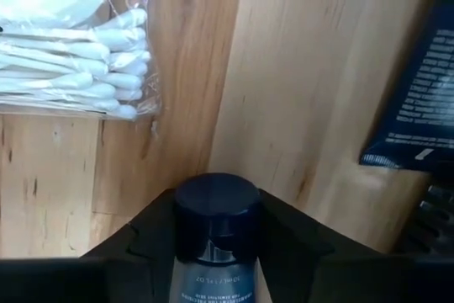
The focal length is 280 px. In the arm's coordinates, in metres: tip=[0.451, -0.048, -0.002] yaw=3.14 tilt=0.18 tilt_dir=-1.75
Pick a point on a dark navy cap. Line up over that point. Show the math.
Dark navy cap: pixel (216, 198)
Going straight down, the gripper lands at: (218, 198)
Offset right in the image ≈ -0.003 m
Offset up in the image ≈ 0.008 m
Image right, in the arm's axes = (cos(yaw), sin(yaw)) = (cos(3.14), sin(3.14)) = (-1.000, 0.002)
Image up, in the arm's axes = (-sin(yaw), cos(yaw)) = (-0.002, -1.000)
Move = offset right × image right + offset up × image up = -0.003 × (-1.000, 0.002) + 0.008 × (-0.002, -1.000) = (0.003, -0.008) m
Target = tip + move = (0.451, -0.048) + (0.003, -0.008) = (0.454, -0.056) m
Distance to move = √(0.003² + (-0.008)²) = 0.009 m
Lined up already (within 0.02 m)? 0.009 < 0.02, so yes
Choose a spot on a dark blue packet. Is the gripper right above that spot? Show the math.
Dark blue packet: pixel (410, 144)
Going straight down, the gripper lands at: (218, 198)
Offset right in the image ≈ 0.069 m
Offset up in the image ≈ 0.023 m
Image right, in the arm's axes = (cos(yaw), sin(yaw)) = (cos(3.14), sin(3.14)) = (-1.000, 0.002)
Image up, in the arm's axes = (-sin(yaw), cos(yaw)) = (-0.002, -1.000)
Move = offset right × image right + offset up × image up = 0.069 × (-1.000, 0.002) + 0.023 × (-0.002, -1.000) = (-0.069, -0.023) m
Target = tip + move = (0.451, -0.048) + (-0.069, -0.023) = (0.382, -0.071) m
Distance to move = √((-0.069)² + (-0.023)²) = 0.073 m
Lined up (within 0.02 m)? 0.073 ≥ 0.02, so no
